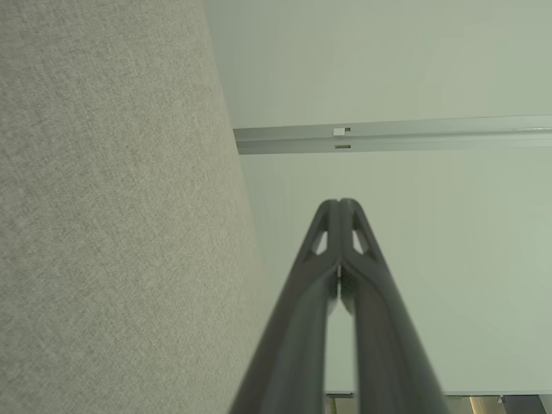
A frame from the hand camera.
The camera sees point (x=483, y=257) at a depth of 76.0 cm.
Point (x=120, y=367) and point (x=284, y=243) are 67.2 cm apart.
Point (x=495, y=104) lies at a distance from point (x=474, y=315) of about 59.1 cm.
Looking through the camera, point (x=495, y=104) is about 55.5 cm away.
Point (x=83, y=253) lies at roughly 18.5 cm from the camera.
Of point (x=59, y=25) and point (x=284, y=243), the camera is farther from point (x=284, y=243).
